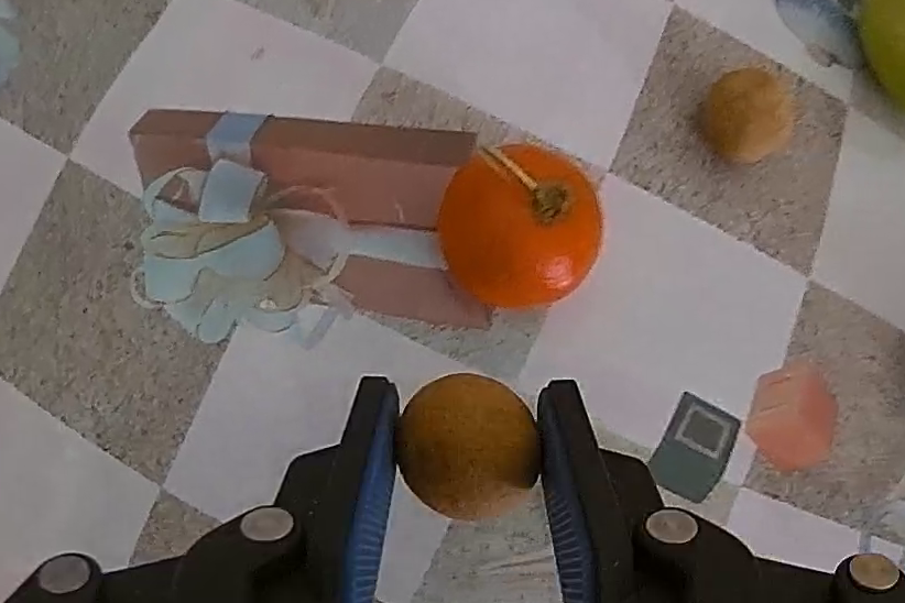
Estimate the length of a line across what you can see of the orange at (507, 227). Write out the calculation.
Real size ≈ 3.5 cm
Opposite edges: (439, 238), (600, 214)
Apparent size = √((600 − 439)² + (238 − 214)²) = 163 px
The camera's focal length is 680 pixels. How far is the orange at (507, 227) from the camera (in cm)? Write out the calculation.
Distance from the camera = focal length × real size ÷ apparent size = 680 × 3.5 ÷ 163 = 14.6 cm
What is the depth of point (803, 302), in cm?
17.1
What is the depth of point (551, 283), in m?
0.141
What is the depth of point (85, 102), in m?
0.167
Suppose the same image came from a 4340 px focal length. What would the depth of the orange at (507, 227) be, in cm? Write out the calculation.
Distance from the camera = focal length × real size ÷ apparent size = 4340 × 3.5 ÷ 163 = 93.2 cm
